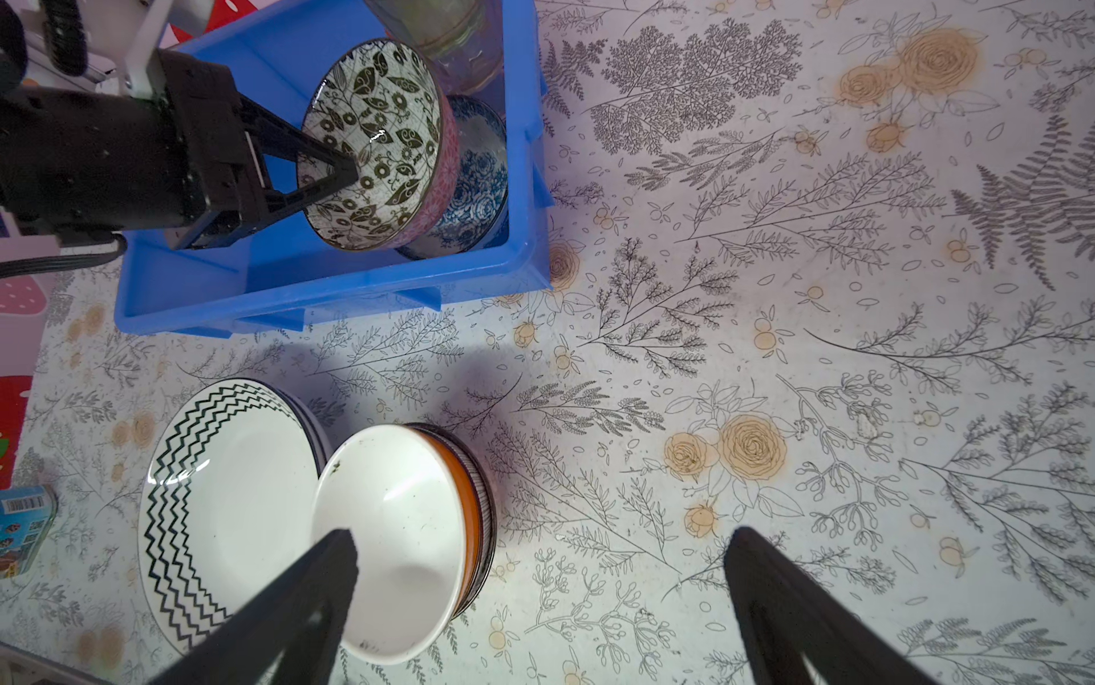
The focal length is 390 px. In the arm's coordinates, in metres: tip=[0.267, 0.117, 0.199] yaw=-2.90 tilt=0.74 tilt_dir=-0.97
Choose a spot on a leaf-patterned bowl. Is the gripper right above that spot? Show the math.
Leaf-patterned bowl: pixel (374, 141)
Where the gripper would land: (619, 469)
Error right in the picture ≈ -0.152 m
Error up in the picture ≈ 0.212 m
Picture right, in the arm's axes = (cos(yaw), sin(yaw)) = (cos(-2.90), sin(-2.90)) = (-0.971, -0.239)
Picture up, in the arm's axes = (-sin(yaw), cos(yaw)) = (0.239, -0.971)
Move = error right × picture right + error up × picture up = -0.152 × (-0.971, -0.239) + 0.212 × (0.239, -0.971) = (0.198, -0.170) m
New position = tip + move = (0.267, 0.117) + (0.198, -0.170) = (0.465, -0.053) m
Length of the move = √(0.198² + (-0.170)²) = 0.261 m
Lined up (within 0.02 m)? 0.261 ≥ 0.02, so no
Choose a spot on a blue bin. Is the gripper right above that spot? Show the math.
Blue bin: pixel (331, 290)
Where the gripper would land: (619, 469)
Error right in the picture ≈ -0.168 m
Error up in the picture ≈ 0.108 m
Picture right, in the arm's axes = (cos(yaw), sin(yaw)) = (cos(-2.90), sin(-2.90)) = (-0.971, -0.239)
Picture up, in the arm's axes = (-sin(yaw), cos(yaw)) = (0.239, -0.971)
Move = error right × picture right + error up × picture up = -0.168 × (-0.971, -0.239) + 0.108 × (0.239, -0.971) = (0.189, -0.065) m
New position = tip + move = (0.267, 0.117) + (0.189, -0.065) = (0.456, 0.052) m
Length of the move = √(0.189² + (-0.065)²) = 0.200 m
Lined up (within 0.02 m)? 0.200 ≥ 0.02, so no
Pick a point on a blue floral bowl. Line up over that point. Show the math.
Blue floral bowl: pixel (482, 177)
Where the gripper would land: (619, 469)
Error right in the picture ≈ -0.098 m
Error up in the picture ≈ 0.215 m
Picture right, in the arm's axes = (cos(yaw), sin(yaw)) = (cos(-2.90), sin(-2.90)) = (-0.971, -0.239)
Picture up, in the arm's axes = (-sin(yaw), cos(yaw)) = (0.239, -0.971)
Move = error right × picture right + error up × picture up = -0.098 × (-0.971, -0.239) + 0.215 × (0.239, -0.971) = (0.147, -0.185) m
New position = tip + move = (0.267, 0.117) + (0.147, -0.185) = (0.414, -0.068) m
Length of the move = √(0.147² + (-0.185)²) = 0.236 m
Lined up to begin with (within 0.02 m)? 0.236 ≥ 0.02, so no
